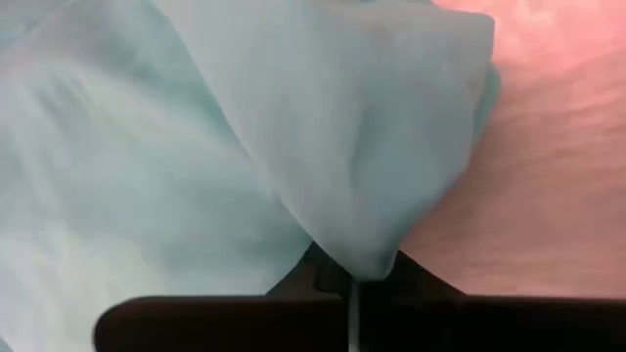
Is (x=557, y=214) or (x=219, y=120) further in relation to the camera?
(x=219, y=120)

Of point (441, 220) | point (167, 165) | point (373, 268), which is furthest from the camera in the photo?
point (167, 165)

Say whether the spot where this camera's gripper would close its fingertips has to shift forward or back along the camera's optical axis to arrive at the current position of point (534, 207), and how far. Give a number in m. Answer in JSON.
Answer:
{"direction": "back", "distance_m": 0.025}

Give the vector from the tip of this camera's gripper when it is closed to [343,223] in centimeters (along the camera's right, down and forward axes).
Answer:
(-0.2, -0.4, -1.2)

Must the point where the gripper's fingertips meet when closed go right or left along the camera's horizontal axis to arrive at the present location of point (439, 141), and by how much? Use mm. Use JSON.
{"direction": "right", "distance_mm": 28}

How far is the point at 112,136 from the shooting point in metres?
0.151

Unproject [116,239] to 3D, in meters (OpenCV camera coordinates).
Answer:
(-0.097, 0.030, 0.154)

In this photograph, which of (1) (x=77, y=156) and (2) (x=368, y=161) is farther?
(1) (x=77, y=156)

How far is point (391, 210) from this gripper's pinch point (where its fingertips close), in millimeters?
18

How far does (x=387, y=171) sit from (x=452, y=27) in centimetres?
4.7

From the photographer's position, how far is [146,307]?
35 millimetres

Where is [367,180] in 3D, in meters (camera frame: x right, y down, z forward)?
(0.017, 0.001, 0.105)

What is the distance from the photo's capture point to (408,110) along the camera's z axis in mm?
100

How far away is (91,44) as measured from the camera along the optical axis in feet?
0.487

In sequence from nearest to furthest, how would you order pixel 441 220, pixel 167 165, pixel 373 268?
pixel 373 268 → pixel 441 220 → pixel 167 165

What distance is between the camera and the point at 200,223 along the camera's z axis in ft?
0.441

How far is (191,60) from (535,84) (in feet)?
0.397

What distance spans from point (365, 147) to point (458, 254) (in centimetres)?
4.4

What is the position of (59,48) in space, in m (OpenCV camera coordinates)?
(-0.125, -0.063, 0.154)

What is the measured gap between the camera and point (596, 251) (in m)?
0.075

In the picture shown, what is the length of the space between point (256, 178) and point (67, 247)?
122 mm

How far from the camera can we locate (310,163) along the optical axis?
112 mm

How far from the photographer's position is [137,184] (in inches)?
5.77

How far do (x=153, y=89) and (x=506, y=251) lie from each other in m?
0.147

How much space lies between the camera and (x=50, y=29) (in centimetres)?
16.1

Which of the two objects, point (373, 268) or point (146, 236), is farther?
point (146, 236)
